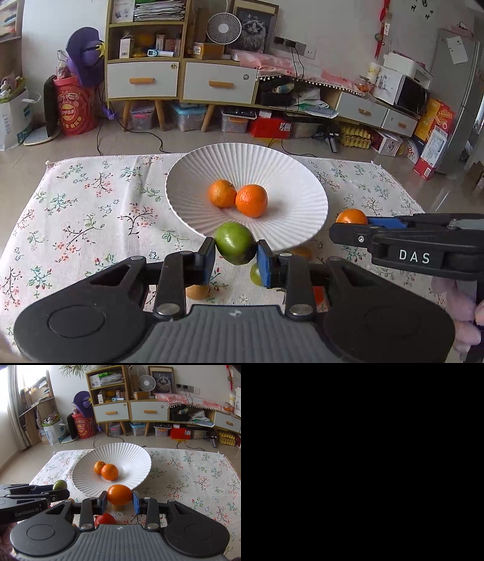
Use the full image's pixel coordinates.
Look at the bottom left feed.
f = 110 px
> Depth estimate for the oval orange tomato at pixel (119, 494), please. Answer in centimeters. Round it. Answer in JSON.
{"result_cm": 13}
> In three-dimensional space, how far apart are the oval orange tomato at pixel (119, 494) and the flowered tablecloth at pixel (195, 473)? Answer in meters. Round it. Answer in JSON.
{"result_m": 0.25}
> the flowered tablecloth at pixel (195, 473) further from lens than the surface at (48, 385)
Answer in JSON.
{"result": false}
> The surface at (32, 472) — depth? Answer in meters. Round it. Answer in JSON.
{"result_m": 1.00}
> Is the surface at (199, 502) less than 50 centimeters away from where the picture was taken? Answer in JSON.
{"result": true}
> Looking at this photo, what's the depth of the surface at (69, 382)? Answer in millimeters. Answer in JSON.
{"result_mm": 1030}
